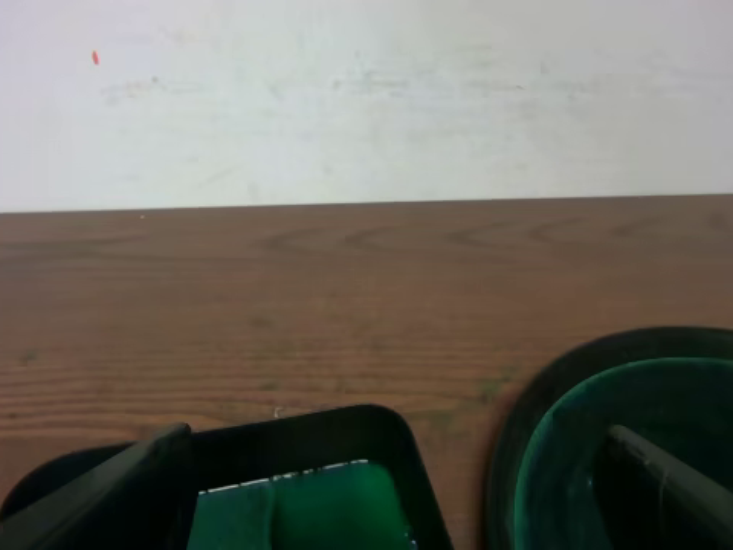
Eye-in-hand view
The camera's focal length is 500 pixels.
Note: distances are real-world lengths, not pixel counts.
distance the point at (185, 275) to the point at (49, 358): 13 centimetres.
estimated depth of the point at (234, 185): 59 centimetres.
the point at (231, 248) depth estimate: 52 centimetres.
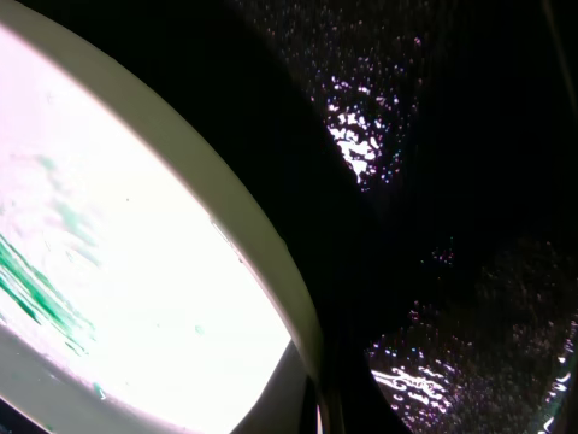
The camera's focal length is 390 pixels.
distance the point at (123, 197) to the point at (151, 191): 1 centimetre.
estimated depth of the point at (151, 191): 10 centimetres.
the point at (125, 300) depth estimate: 13 centimetres.
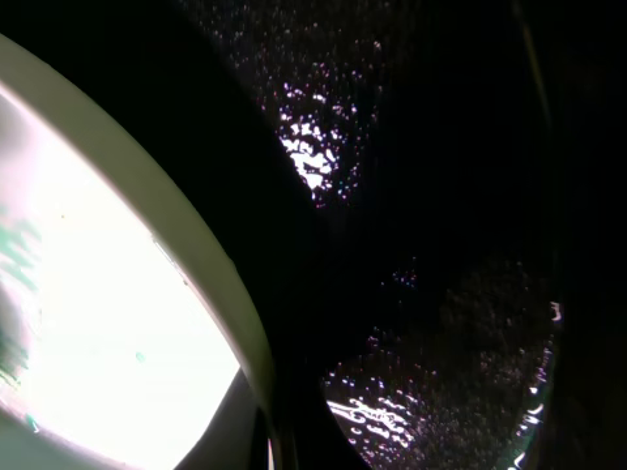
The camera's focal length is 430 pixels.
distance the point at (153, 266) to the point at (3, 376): 10 centimetres.
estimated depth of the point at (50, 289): 11 centimetres.
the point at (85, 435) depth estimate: 15 centimetres.
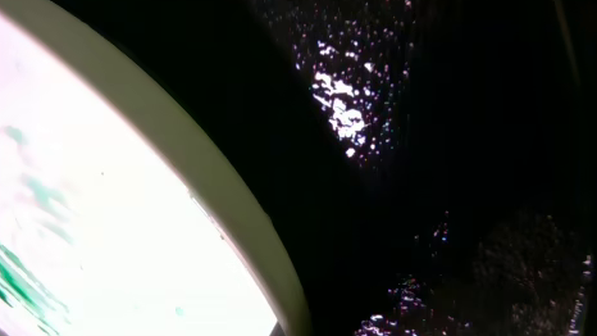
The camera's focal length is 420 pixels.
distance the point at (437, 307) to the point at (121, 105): 7 centimetres.
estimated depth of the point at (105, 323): 13 centimetres.
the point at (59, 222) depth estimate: 11 centimetres.
